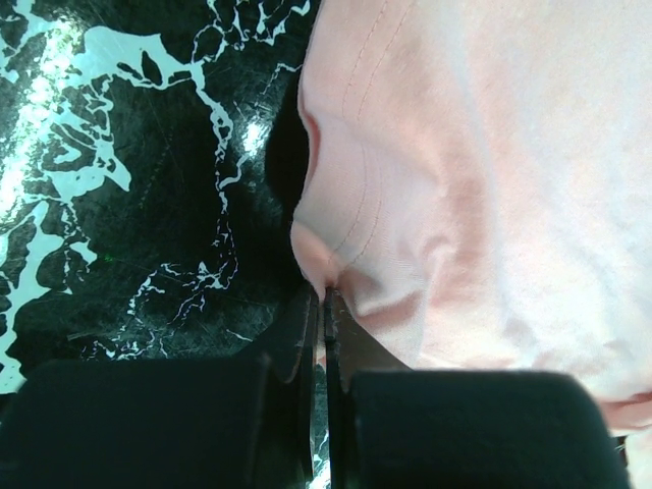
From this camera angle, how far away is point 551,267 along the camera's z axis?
19.5 cm

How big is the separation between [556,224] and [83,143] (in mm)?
191

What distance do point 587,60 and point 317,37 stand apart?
0.364 ft

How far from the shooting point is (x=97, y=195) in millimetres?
113

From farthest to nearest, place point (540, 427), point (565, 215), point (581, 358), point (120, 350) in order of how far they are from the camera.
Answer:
point (581, 358), point (565, 215), point (120, 350), point (540, 427)

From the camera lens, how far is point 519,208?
0.567ft

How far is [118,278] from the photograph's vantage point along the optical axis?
12.5cm

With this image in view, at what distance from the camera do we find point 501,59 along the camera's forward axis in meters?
0.142

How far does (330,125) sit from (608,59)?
119 mm

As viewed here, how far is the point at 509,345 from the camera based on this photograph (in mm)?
205

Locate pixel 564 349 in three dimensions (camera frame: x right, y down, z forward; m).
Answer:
(0.136, 0.058, 0.225)

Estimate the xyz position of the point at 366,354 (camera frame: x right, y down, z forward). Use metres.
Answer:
(0.008, 0.023, 0.085)

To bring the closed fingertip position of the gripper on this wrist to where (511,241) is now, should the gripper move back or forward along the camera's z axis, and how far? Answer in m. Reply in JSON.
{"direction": "forward", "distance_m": 0.029}

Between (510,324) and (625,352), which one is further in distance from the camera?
(625,352)

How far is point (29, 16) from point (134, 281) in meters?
0.074

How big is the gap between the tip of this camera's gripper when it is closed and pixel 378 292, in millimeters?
25

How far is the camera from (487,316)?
7.48 inches

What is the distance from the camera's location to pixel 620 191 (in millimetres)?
188

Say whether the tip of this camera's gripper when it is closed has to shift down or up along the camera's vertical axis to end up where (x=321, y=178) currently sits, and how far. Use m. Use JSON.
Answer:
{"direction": "up", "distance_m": 0.043}

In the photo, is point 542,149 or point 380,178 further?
point 542,149

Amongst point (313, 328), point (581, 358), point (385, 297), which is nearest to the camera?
point (313, 328)

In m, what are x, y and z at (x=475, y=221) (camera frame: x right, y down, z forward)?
(0.062, -0.011, 0.167)

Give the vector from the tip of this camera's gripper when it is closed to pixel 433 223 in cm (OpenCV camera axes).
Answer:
(4.5, -2.9, 1.1)

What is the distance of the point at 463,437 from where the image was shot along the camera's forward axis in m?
0.030

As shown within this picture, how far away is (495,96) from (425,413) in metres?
0.147

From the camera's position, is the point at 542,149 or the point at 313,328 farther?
the point at 542,149

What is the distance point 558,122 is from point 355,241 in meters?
0.099
